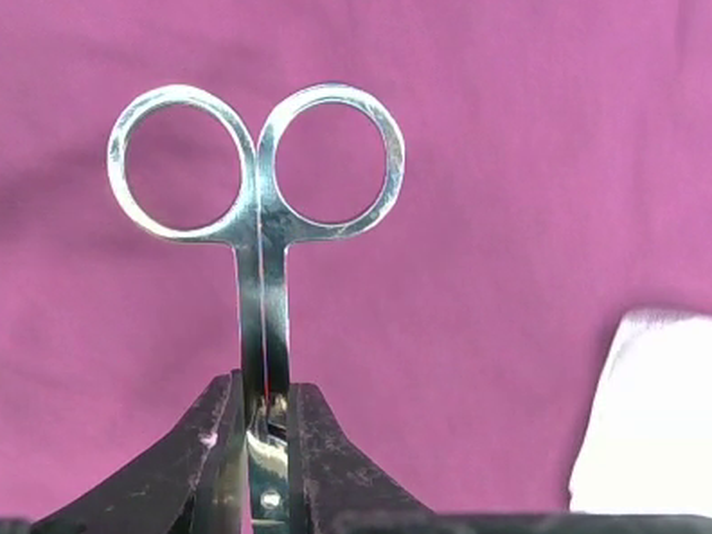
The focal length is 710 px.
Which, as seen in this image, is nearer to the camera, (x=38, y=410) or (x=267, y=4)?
(x=267, y=4)

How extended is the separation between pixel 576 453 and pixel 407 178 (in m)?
0.106

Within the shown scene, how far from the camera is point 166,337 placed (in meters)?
0.180

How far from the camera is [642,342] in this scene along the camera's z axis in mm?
192

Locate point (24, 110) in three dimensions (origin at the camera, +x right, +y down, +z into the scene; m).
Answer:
(-0.074, -0.035, 0.153)

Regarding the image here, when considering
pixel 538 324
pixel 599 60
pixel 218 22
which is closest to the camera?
pixel 218 22

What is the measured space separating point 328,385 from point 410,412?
0.088 feet

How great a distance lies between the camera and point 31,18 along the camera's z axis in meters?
0.146

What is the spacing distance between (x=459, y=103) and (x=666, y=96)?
5.3 cm

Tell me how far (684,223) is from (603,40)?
0.057m

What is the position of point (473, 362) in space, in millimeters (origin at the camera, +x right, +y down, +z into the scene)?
(33, 27, 201)

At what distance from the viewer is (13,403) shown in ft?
0.584

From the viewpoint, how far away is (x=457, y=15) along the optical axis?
165 millimetres

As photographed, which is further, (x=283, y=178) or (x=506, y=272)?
(x=506, y=272)

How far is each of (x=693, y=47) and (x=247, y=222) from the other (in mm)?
122

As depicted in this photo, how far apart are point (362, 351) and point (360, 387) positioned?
0.012 m

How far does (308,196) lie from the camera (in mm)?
173

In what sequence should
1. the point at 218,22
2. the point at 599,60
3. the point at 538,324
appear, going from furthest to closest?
the point at 538,324, the point at 599,60, the point at 218,22

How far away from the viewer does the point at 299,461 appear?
0.095 metres

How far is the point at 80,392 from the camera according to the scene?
0.180 metres

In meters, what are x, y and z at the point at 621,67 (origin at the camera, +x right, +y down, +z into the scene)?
(0.063, -0.048, 0.178)

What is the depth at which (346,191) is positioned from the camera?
17.5cm

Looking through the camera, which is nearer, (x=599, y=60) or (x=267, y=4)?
(x=267, y=4)
